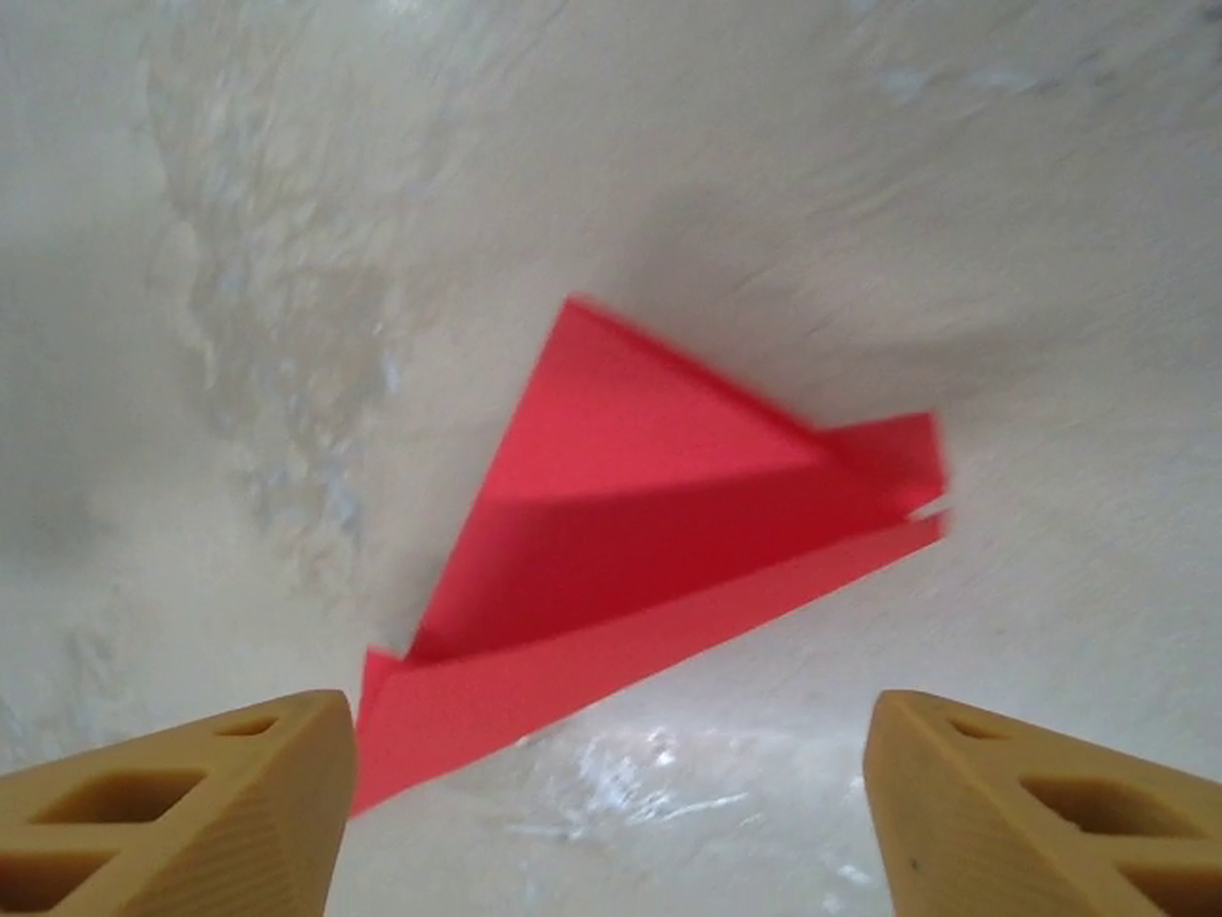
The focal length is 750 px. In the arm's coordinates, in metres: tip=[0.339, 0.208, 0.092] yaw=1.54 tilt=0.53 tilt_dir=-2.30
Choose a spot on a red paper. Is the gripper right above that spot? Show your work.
Red paper: pixel (659, 511)
Going straight down, the gripper lands at: (759, 565)
Gap right in the image ~ -0.023 m
Gap up in the image ~ 0.010 m
Image right, in the arm's axes = (cos(yaw), sin(yaw)) = (cos(1.54), sin(1.54)) = (0.031, 1.000)
Image up, in the arm's axes = (-sin(yaw), cos(yaw)) = (-1.000, 0.031)
Move = gap right * image right + gap up * image up = -0.023 * (0.031, 1.000) + 0.010 * (-1.000, 0.031) = (-0.011, -0.023) m
Goal = tip + move = (0.339, 0.208) + (-0.011, -0.023) = (0.328, 0.185) m
Length of the move = sqrt((-0.011)**2 + (-0.023)**2) = 0.025 m
Lined up (within 0.02 m)? 0.025 >= 0.02, so no
